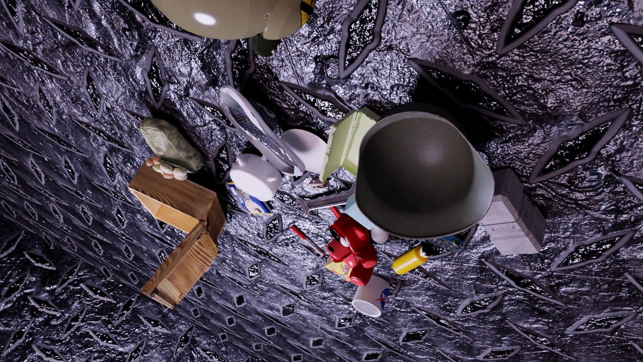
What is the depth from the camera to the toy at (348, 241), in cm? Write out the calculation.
Edge pixels: (331, 207), (365, 285)
Real size parallel to the image plane ~ 21.7 cm
Size in pixels = sqrt((365 - 331)**2 + (285 - 207)**2) = 85 px
Focal length ~ 460 px
Distance from the camera = focal length * real size / size in pixels = 460 * 21.7 / 85 = 117.4 cm
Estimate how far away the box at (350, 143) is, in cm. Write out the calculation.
Edge pixels: (354, 110), (325, 180)
Real size parallel to the image plane ~ 15.3 cm
Size in pixels = sqrt((354 - 325)**2 + (180 - 110)**2) = 76 px
Distance from the camera = focal length * real size / size in pixels = 460 * 15.3 / 76 = 92.6 cm
